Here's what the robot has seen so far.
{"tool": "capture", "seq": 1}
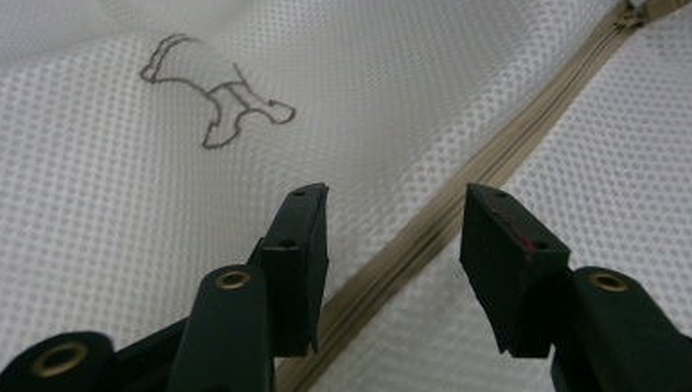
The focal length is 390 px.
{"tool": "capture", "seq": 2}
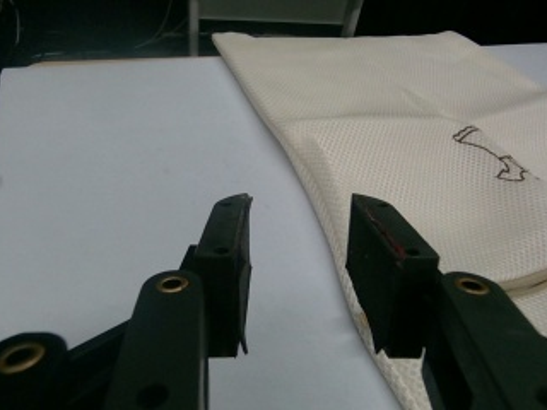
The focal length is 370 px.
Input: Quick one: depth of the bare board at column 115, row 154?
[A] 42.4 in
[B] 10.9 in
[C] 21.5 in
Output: [B]
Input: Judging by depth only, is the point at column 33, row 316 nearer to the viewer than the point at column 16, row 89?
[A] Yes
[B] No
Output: [A]
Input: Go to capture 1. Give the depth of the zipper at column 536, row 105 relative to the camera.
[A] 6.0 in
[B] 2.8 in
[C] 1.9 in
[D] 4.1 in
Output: [A]
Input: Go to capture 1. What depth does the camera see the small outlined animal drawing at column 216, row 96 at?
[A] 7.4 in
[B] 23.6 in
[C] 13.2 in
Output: [A]
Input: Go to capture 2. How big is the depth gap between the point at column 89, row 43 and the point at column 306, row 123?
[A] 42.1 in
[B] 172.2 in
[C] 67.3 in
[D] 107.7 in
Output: [A]
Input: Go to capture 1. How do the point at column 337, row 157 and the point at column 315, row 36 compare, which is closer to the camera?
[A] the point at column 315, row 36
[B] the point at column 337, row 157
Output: [B]
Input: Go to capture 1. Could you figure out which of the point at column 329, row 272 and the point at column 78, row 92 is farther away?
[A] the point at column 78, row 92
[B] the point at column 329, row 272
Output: [A]
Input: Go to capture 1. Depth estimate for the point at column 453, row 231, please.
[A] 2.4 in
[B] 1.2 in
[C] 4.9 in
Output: [C]
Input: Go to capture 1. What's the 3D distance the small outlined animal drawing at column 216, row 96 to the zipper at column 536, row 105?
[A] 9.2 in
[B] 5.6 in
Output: [B]
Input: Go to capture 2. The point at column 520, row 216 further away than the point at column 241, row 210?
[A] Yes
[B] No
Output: [A]
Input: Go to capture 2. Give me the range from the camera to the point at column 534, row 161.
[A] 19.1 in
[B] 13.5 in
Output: [B]
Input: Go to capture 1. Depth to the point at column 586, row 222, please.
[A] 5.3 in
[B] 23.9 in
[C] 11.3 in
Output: [A]
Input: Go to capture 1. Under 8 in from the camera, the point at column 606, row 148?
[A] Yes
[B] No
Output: [A]
